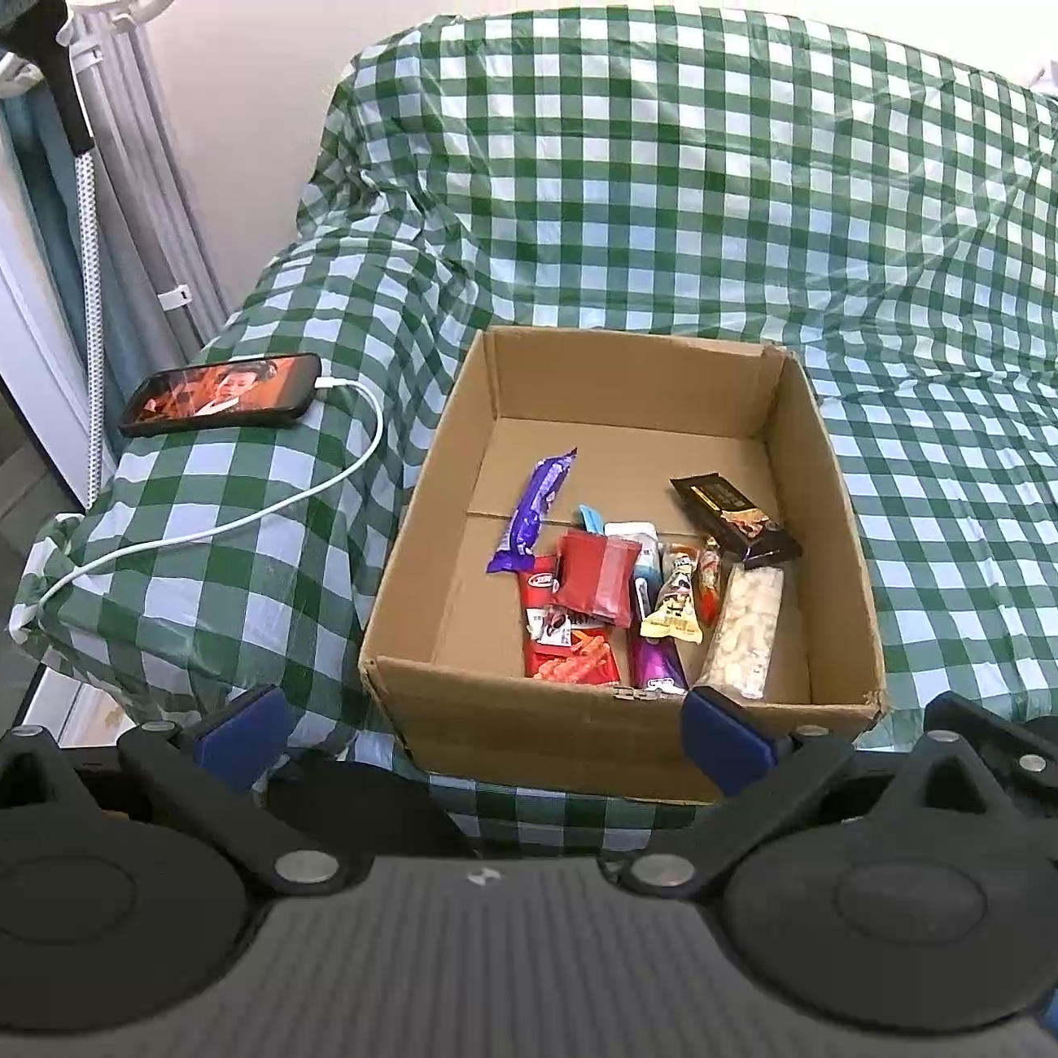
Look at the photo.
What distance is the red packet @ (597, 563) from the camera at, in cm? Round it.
42
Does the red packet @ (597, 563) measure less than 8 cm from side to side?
yes
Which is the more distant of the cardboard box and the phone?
cardboard box
